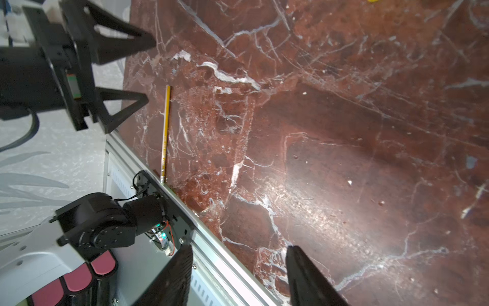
Is the yellow pencil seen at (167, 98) sitting left or right of the fingertips?
Answer: The side of the gripper that the yellow pencil is on is the left.
What's the image-vertical offset of the yellow pencil from the gripper's line in the wrist camera in cm?
Answer: The up/down offset of the yellow pencil from the tool axis, in the gripper frame, is 3.0 cm up.
